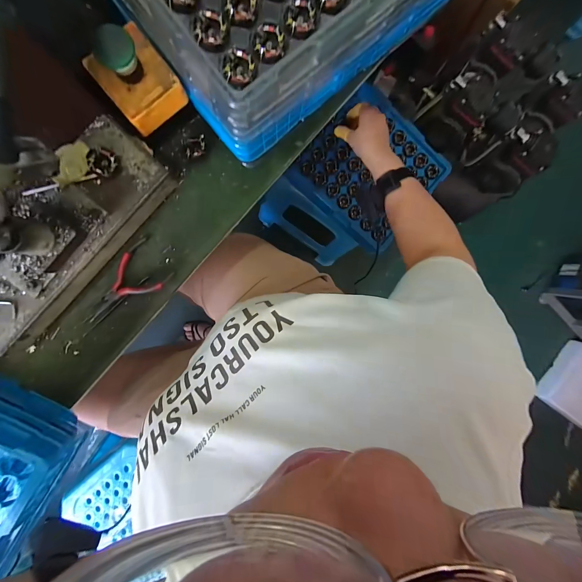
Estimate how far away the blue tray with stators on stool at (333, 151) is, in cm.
64.5
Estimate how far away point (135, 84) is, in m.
0.25
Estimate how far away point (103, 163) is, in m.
0.29
